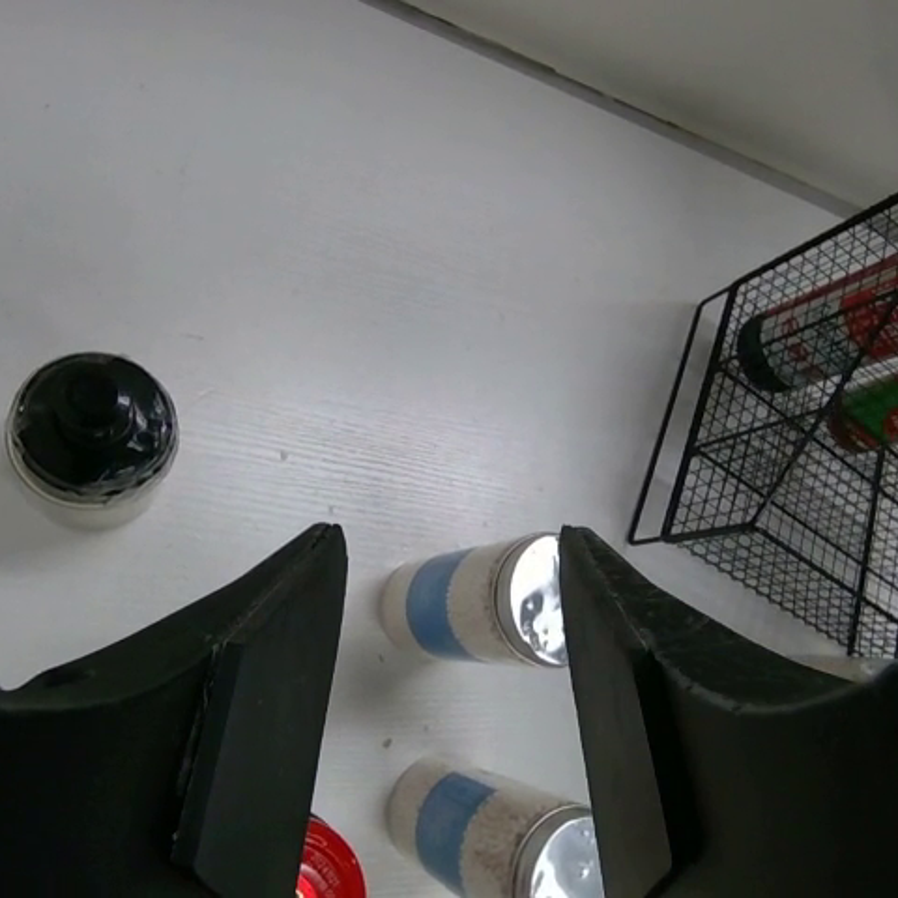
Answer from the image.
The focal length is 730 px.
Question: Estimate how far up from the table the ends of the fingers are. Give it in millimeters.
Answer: 277 mm

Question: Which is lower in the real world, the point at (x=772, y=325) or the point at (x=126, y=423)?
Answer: the point at (x=772, y=325)

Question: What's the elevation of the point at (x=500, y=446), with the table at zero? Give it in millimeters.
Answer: 0 mm

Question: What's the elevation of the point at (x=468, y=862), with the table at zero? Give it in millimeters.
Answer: 100 mm

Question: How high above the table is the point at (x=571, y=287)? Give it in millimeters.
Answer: 0 mm

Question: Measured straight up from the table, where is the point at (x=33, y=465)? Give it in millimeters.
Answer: 104 mm

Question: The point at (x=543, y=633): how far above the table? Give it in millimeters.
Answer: 148 mm

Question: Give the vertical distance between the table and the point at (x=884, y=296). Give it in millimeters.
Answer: 165 mm

